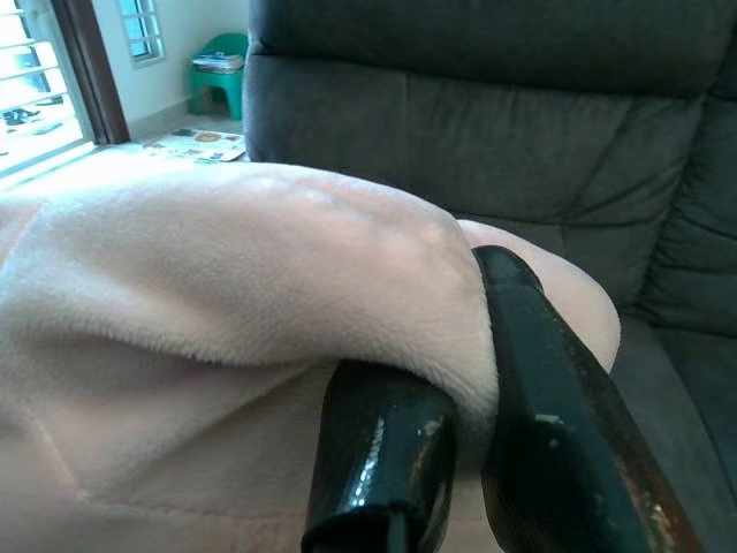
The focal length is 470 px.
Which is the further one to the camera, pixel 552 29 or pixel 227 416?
pixel 552 29

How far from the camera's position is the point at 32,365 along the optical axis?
0.075 meters

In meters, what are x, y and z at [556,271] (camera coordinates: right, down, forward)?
(0.043, 0.000, 0.107)

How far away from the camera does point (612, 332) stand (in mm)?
106

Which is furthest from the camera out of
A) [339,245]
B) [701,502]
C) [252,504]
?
[701,502]

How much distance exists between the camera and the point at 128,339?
0.222ft

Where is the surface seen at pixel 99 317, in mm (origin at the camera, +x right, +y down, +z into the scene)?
(-39, 7, 68)

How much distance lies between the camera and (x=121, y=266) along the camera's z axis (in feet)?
0.226

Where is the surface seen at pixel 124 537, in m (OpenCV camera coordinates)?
(-0.043, 0.047, 0.081)

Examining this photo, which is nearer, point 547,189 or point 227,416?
point 227,416

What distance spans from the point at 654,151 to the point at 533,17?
25.4 cm

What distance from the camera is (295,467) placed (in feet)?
0.265

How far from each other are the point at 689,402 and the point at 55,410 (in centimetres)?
68.0

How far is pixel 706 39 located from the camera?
609 millimetres

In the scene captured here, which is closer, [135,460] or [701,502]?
[135,460]

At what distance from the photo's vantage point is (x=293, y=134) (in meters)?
0.734

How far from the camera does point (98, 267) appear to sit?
0.070 m

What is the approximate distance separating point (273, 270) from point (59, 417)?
51 mm

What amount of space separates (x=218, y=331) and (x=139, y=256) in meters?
0.017

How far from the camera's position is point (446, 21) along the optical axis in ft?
2.119

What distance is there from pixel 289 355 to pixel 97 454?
0.043 m

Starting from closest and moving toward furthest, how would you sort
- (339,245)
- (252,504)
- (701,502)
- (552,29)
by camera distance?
(339,245) → (252,504) → (701,502) → (552,29)
